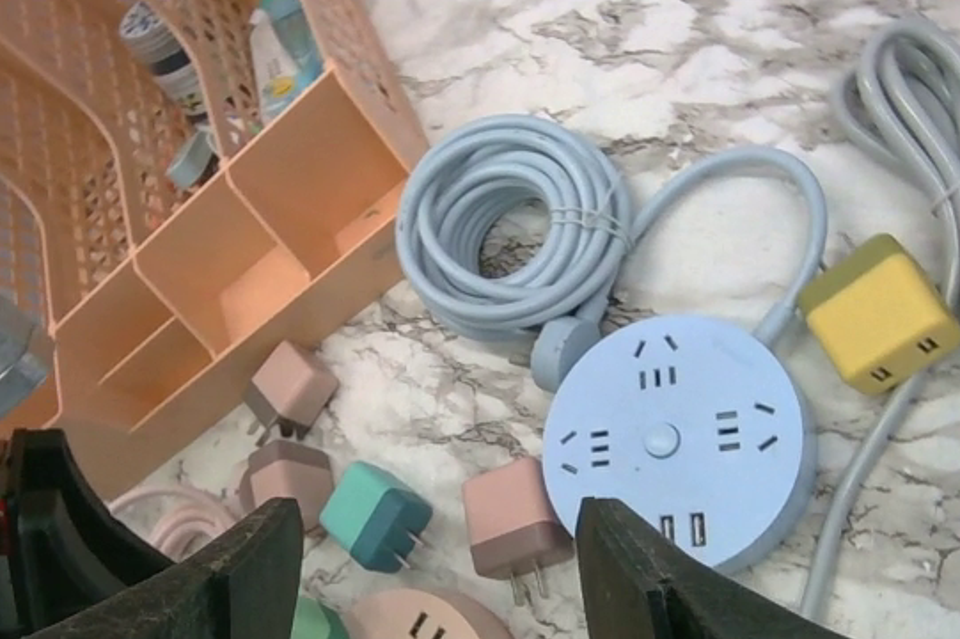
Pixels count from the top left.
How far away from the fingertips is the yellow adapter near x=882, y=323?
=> Something like 200 millimeters.
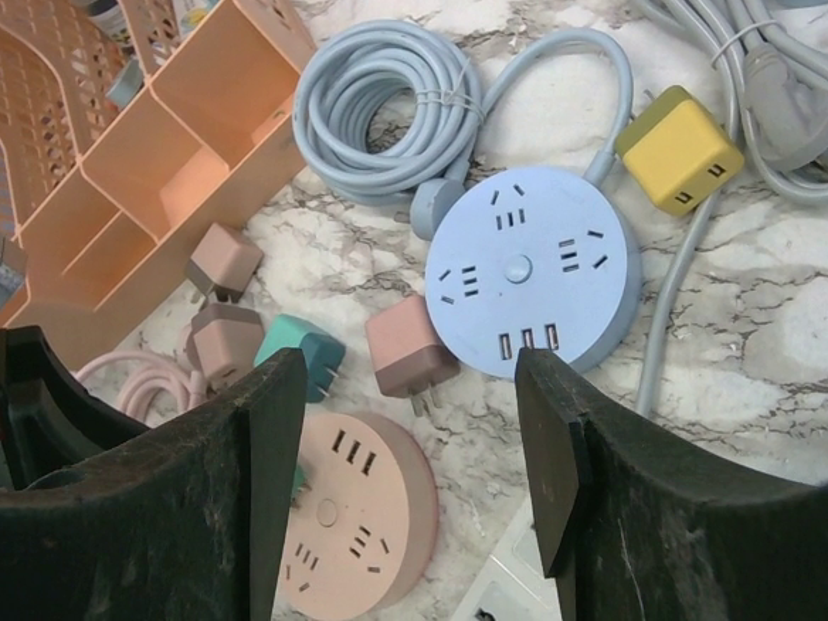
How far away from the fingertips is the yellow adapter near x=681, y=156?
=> Something like 180 millimeters.
